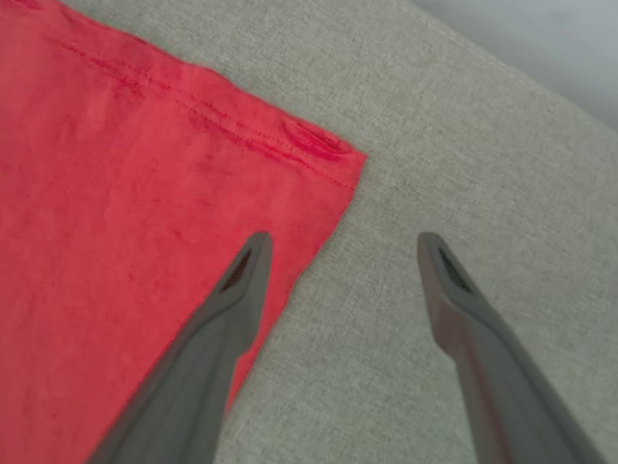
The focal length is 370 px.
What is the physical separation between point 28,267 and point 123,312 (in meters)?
0.044

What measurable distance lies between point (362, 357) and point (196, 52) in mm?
156

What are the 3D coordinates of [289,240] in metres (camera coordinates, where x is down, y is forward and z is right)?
(0.003, 0.163, -0.008)

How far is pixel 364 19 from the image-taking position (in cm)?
17.5

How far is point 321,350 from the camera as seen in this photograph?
6.38 inches

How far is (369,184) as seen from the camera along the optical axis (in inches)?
6.53

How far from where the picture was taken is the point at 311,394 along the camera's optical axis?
0.530 ft

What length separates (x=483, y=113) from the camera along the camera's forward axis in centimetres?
17.3

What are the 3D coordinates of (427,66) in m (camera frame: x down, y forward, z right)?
(-0.082, 0.174, 0.058)

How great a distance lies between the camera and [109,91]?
16.5 centimetres

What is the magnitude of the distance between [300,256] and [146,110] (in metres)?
0.093

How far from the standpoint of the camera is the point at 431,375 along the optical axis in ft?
0.535

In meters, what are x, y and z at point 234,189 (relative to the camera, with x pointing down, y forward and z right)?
(-0.019, 0.164, -0.032)

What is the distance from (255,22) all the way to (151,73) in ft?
0.173

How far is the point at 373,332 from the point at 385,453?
5.4 centimetres

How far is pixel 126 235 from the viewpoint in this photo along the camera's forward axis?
0.162 metres

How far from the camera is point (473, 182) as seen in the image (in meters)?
0.169

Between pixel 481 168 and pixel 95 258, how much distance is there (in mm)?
178
